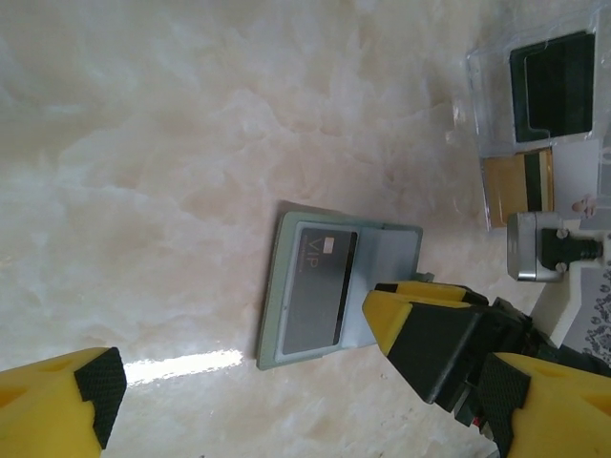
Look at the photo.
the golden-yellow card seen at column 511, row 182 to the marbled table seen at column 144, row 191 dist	341 millimetres
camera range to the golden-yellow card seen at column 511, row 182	368 millimetres
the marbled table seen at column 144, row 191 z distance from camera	182 millimetres
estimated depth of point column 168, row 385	210 millimetres
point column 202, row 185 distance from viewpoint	200 millimetres
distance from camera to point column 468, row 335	201 millimetres
